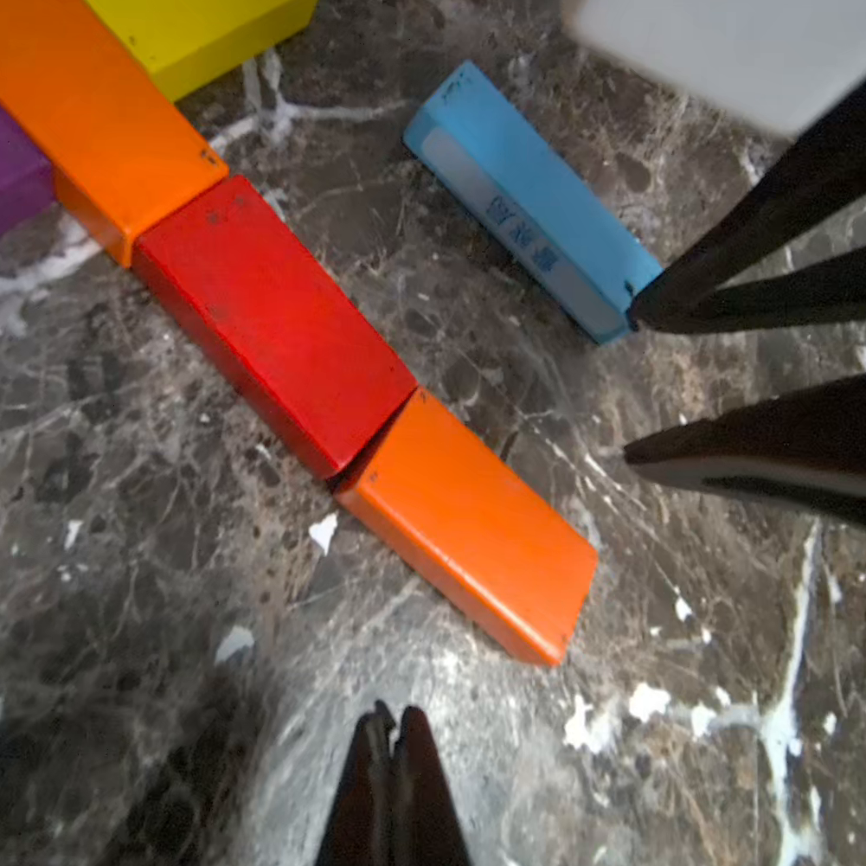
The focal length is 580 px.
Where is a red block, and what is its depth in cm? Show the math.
Location: (236, 278)
Opposite edges: (177, 211), (372, 437)
Size in pixels = sqrt((372 - 177)^2 + (437 - 211)^2) = 298 px
Physical size ≈ 6.0 cm
Distance = focal length * physical size / size in pixels = 580 * 6.0 / 298 = 11.7 cm
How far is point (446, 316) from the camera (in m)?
0.163
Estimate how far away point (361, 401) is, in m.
0.127
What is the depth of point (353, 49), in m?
0.174
